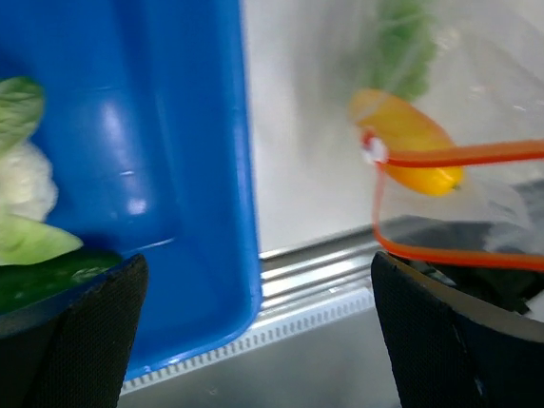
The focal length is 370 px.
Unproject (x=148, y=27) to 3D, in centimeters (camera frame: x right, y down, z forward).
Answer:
(-9.6, -13.8, 29.0)

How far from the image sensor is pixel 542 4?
457mm

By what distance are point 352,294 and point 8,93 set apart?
0.474m

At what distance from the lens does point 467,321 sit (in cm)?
8.1

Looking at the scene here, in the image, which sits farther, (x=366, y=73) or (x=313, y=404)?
(x=313, y=404)

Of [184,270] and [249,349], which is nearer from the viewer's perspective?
[184,270]

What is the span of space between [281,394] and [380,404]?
11.16 inches

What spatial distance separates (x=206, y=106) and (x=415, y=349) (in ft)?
0.645

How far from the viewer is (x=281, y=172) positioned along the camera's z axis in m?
0.408

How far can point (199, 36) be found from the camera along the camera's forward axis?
0.227 metres

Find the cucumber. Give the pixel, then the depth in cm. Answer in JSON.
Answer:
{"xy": [22, 289], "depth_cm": 30.3}

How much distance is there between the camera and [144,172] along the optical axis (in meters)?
0.342

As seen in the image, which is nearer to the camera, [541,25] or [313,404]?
[541,25]

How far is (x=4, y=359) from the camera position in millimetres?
66

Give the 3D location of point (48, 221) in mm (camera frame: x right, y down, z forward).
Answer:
(-199, 15, 323)

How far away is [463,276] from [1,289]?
1.706 ft

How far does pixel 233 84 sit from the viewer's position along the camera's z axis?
0.220 m

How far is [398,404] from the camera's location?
78.3cm
